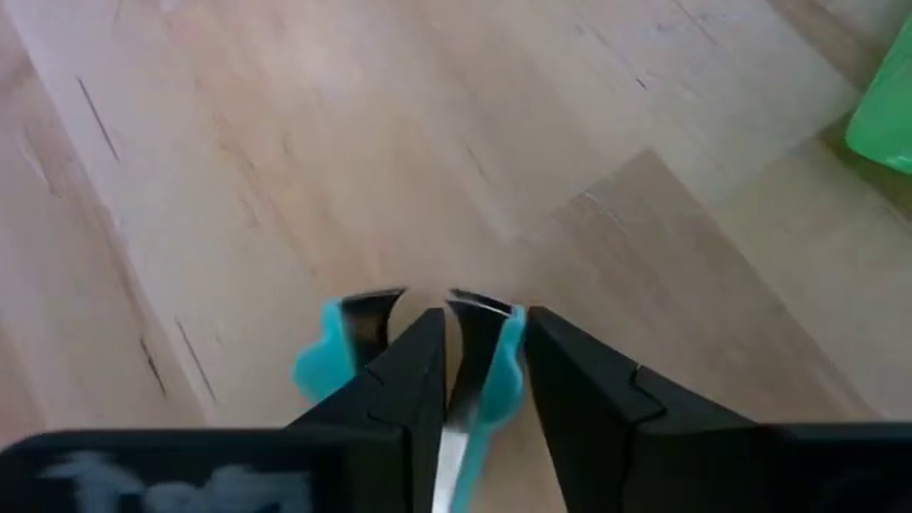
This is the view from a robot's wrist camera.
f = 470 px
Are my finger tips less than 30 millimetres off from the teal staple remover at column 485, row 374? yes
